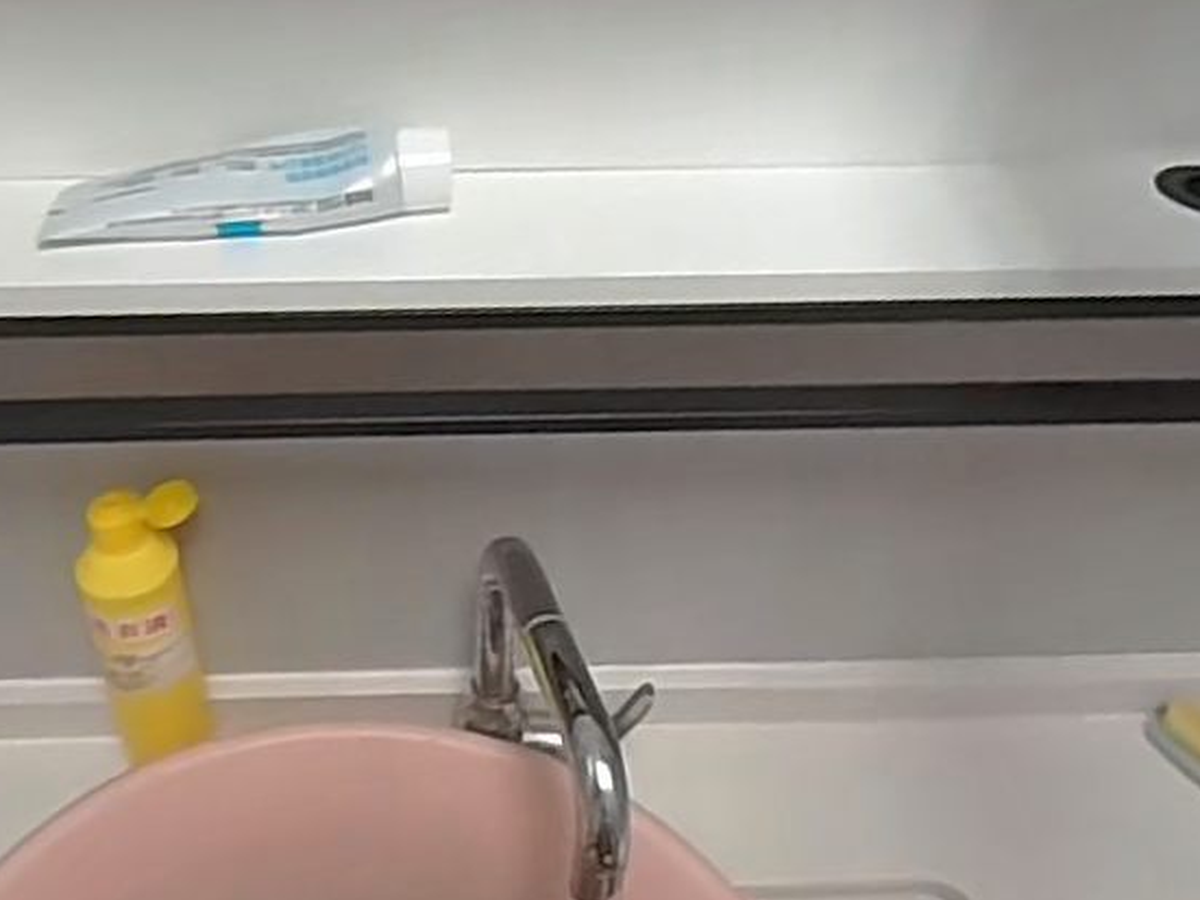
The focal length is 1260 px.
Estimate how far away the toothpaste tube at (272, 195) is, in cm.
50.8
